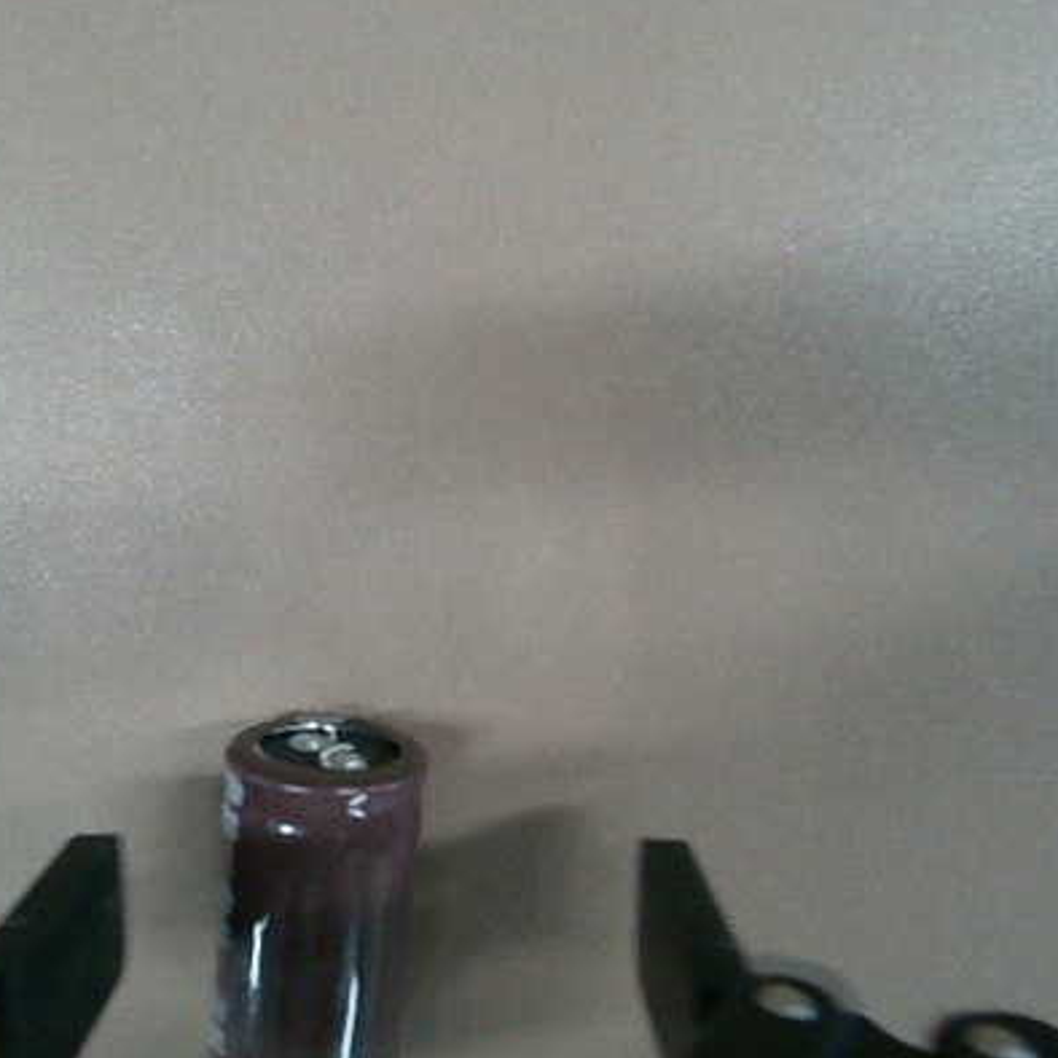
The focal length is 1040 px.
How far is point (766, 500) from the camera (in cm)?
16.4
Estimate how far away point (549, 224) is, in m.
0.160
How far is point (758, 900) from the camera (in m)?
0.172
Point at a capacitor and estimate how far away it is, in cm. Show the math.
Pixel: (323, 788)
Endpoints: (224, 927), (406, 938)
Apparent size = sqrt((406 - 224)^2 + (938 - 927)^2) = 182 px
Real size: about 2.7 cm
Distance = focal length * real size / apparent size = 1040 * 2.7 / 182 = 15.4 cm
